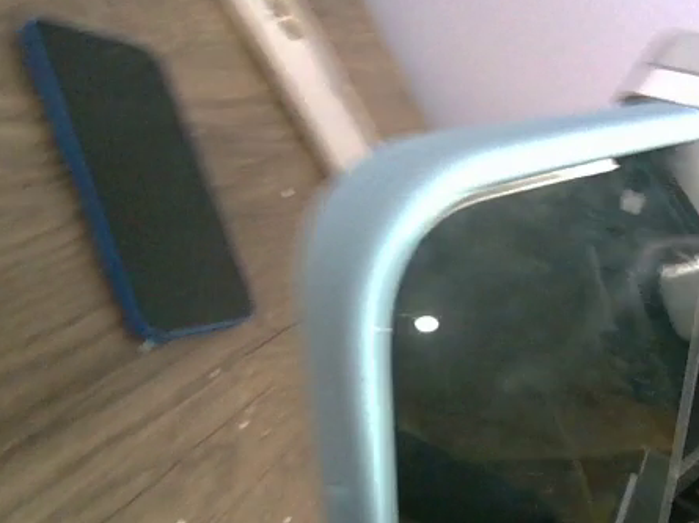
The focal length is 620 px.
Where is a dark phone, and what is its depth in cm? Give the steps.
Position in the image: (170, 267)
Edge pixels: (80, 30), (197, 333)
Apparent span = sqrt((197 - 80)**2 + (333 - 30)**2) = 325 px
Real span ~ 14.8 cm
Depth = focal length * real span / apparent span = 620 * 14.8 / 325 = 28.2 cm
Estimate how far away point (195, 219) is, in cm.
29.8
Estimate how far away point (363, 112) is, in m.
0.51
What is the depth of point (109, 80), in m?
0.28
